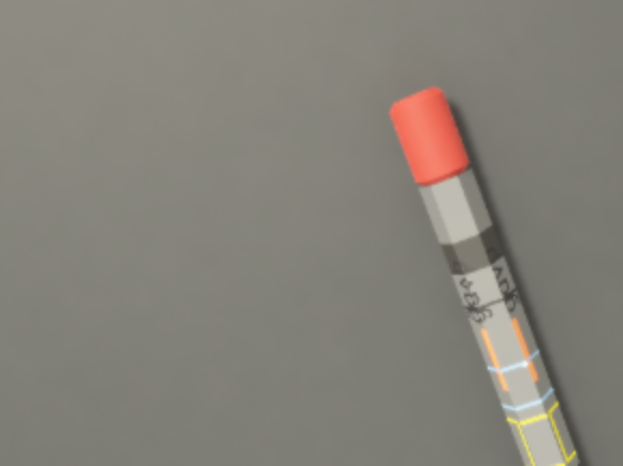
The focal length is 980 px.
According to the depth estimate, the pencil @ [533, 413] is 159 mm from the camera.
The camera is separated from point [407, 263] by 166 mm.
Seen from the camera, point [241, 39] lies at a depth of 163 mm.
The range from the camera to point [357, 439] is 173 mm.
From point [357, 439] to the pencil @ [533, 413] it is 33 mm.
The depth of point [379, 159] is 163 mm.
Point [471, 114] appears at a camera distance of 160 mm.
